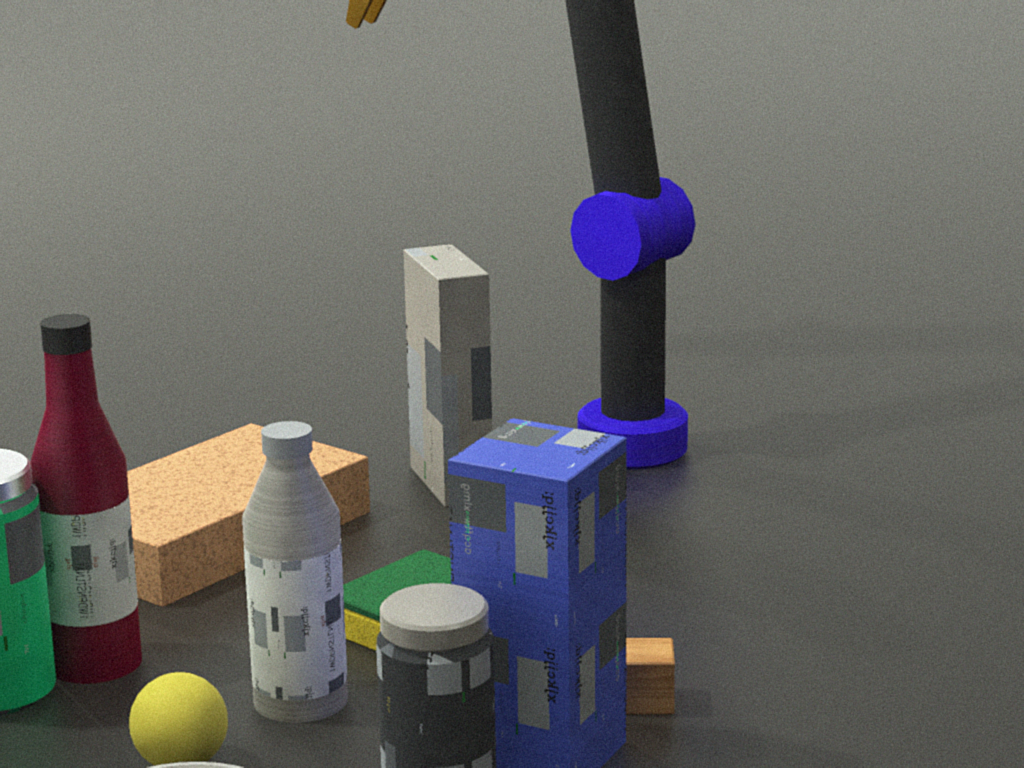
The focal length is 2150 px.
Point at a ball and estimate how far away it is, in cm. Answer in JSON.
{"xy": [178, 720], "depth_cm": 122.1}
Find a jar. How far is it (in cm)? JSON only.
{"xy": [436, 679], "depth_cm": 112.8}
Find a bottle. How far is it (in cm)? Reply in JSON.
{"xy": [294, 583], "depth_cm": 127.5}
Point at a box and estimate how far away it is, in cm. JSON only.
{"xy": [548, 585], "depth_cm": 117.6}
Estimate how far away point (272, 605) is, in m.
1.282
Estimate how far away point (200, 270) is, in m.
2.259
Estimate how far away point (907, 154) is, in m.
2.714
